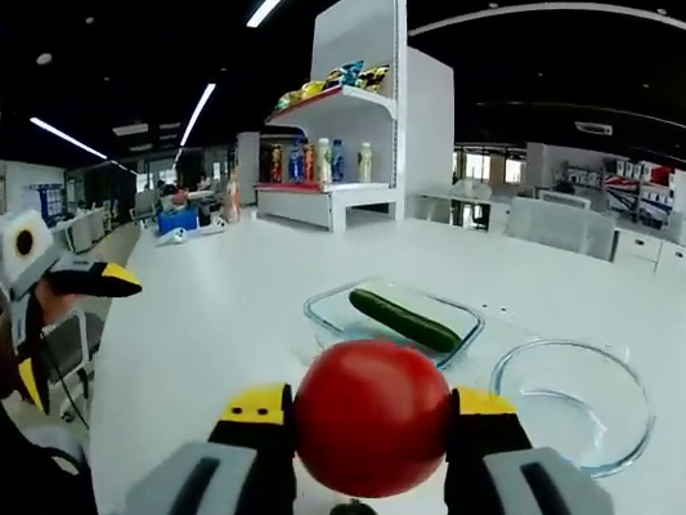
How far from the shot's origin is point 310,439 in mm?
77

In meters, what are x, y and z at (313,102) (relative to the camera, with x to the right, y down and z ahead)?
(-0.136, -0.641, 0.991)

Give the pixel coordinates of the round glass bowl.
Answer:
(573, 404)

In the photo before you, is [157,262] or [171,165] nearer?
[157,262]

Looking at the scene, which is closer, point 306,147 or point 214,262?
point 214,262

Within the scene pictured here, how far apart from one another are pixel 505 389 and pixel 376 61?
1.36 meters

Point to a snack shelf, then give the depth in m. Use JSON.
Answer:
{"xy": [354, 140], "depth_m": 1.210}

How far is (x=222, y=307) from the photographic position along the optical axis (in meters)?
0.45

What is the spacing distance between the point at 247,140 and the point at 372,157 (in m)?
6.67

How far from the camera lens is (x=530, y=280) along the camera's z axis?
0.50 meters

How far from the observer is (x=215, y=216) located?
1099 mm

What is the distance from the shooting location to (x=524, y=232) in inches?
34.21

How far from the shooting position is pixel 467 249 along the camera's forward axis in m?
0.74

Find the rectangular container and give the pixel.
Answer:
(341, 314)

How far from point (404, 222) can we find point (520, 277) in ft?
2.24

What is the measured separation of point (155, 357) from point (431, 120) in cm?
331.7

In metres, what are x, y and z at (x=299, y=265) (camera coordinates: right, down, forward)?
(-0.106, 0.020, 0.650)

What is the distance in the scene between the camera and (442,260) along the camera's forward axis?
654mm

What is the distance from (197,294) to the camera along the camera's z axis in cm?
50.4
